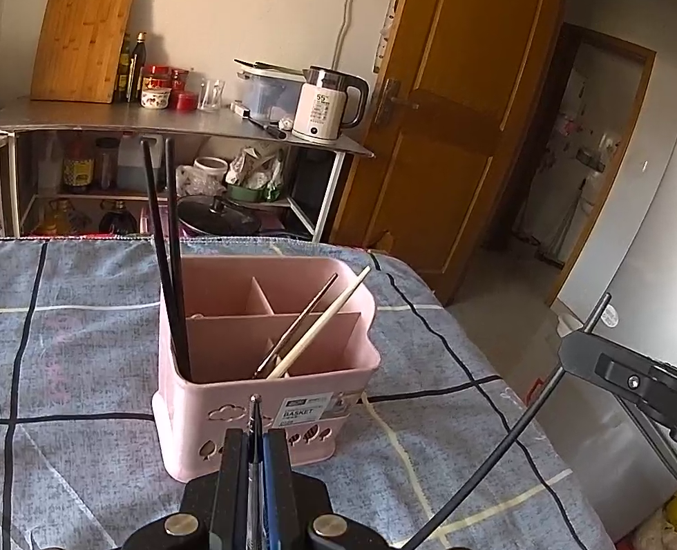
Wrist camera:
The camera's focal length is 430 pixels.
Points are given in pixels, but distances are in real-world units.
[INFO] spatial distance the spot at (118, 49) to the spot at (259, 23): 0.53 metres.
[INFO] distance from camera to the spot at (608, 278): 2.43 metres.
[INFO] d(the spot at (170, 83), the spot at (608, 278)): 2.70 metres.
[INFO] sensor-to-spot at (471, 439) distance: 0.41 metres.
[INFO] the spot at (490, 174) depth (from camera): 1.82 metres.
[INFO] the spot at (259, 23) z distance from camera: 1.41 metres.
